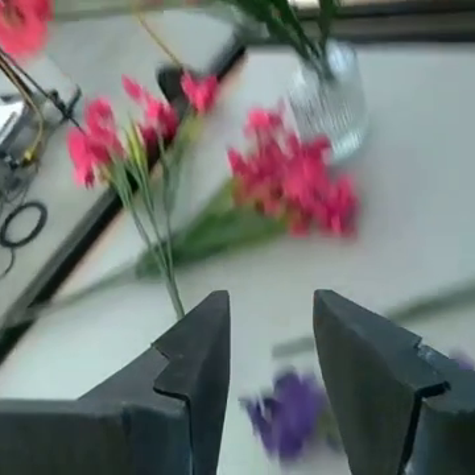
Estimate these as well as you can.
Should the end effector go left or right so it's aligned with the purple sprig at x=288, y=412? Hmm, right.
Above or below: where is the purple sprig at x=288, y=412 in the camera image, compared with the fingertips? In the camera image, the purple sprig at x=288, y=412 is below the fingertips.
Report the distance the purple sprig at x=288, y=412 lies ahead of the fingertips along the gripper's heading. Close to 9.5 centimetres.
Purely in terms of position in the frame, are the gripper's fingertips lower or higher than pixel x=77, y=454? In the frame, the gripper's fingertips appear higher than pixel x=77, y=454.
